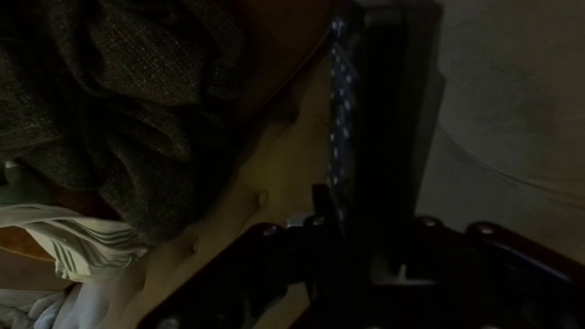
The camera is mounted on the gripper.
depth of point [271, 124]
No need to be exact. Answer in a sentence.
Relative to the camera, point [271, 124] sits at a depth of 49cm.
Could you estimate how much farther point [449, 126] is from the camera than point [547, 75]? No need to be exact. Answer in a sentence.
The depth of point [449, 126] exceeds that of point [547, 75] by 8cm.
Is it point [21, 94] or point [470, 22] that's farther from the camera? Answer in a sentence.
Of point [21, 94] and point [470, 22], the one sitting further away is point [21, 94].
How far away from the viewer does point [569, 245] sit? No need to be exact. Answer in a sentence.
Point [569, 245] sits 19cm from the camera.
